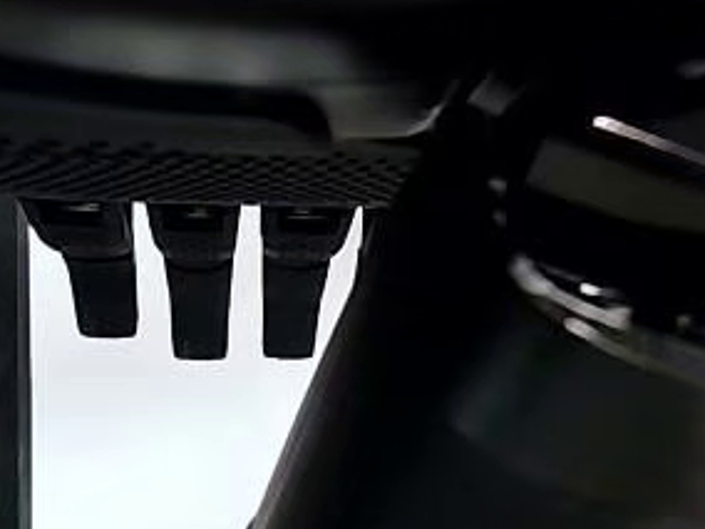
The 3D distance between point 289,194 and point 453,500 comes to 39 mm.
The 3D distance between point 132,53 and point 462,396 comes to 41 mm.
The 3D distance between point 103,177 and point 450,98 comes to 40 mm.
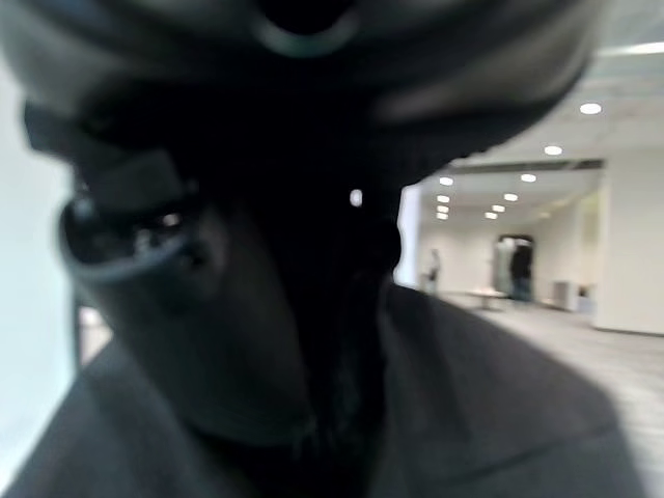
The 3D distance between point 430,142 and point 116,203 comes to 59 mm.
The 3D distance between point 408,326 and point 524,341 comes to 41 mm.
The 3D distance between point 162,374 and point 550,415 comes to 89 mm.
